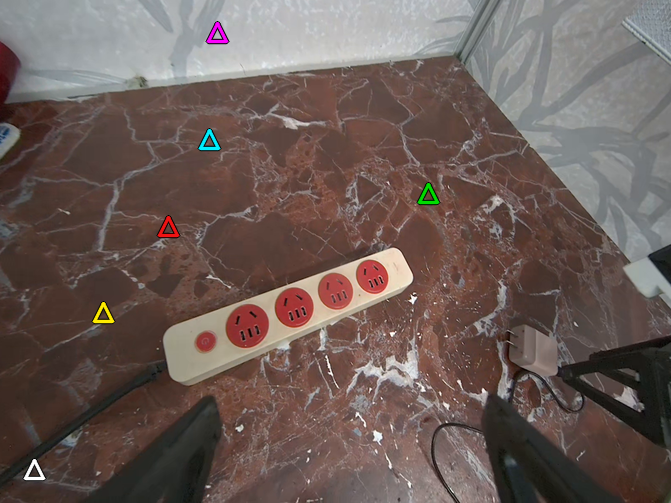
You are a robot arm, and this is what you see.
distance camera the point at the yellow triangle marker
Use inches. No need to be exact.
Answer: 11
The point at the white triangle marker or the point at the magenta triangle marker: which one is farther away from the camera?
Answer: point at the magenta triangle marker
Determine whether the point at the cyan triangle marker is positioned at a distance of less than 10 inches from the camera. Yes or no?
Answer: No
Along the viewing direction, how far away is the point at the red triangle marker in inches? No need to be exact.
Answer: 12
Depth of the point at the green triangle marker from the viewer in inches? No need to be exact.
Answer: 17
